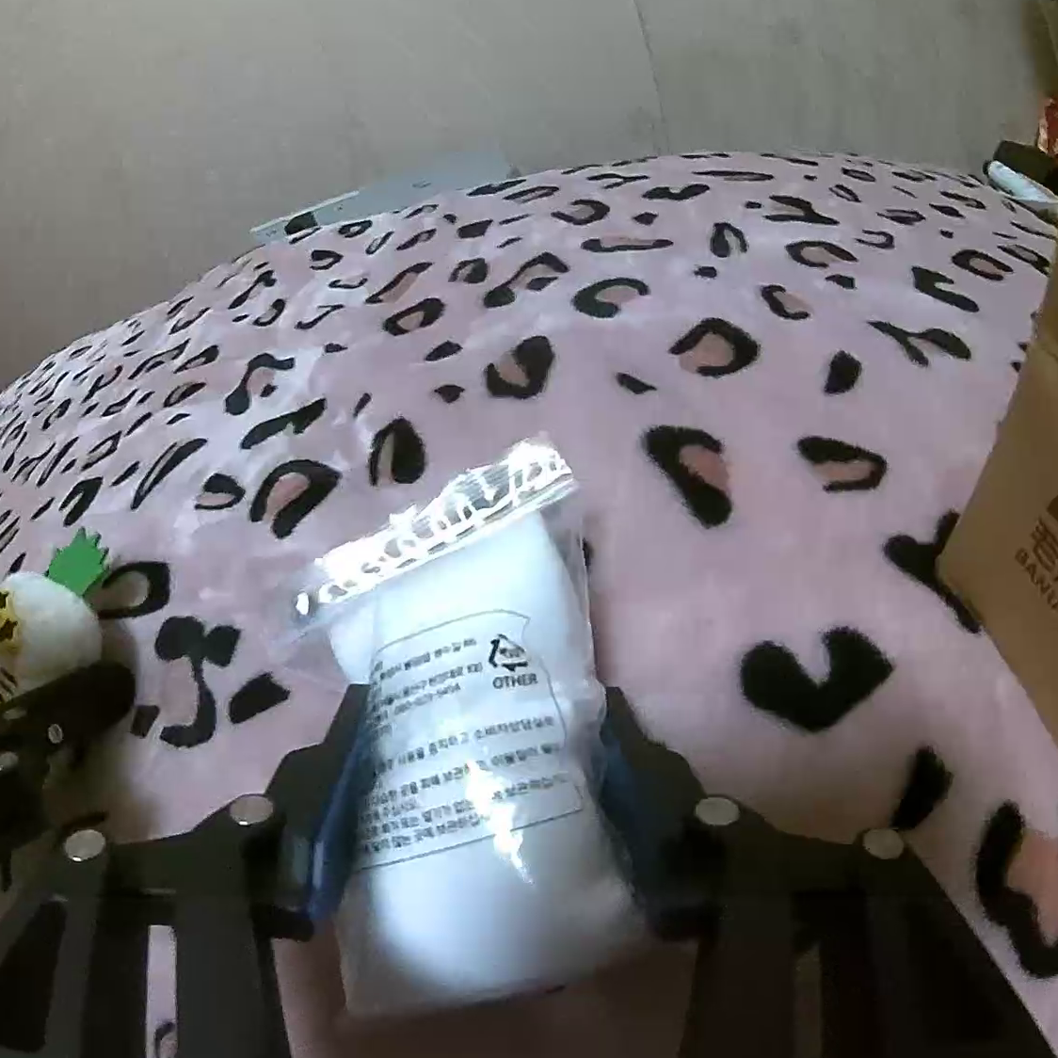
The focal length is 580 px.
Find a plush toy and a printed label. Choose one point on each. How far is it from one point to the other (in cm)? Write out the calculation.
Plush toy: at (35, 628), depth ≈ 13.1 cm
Printed label: at (464, 713), depth ≈ 9.8 cm
Offset across the image ≈ 12.7 cm
Depth offset = 13.1 - 9.8 = 3.3 cm
Distance = √(offset across the image² + depth offset²) = √(12.7² + 3.3²) = 13.1 cm
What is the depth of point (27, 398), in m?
0.447
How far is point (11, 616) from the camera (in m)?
0.129
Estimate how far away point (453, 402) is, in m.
0.191
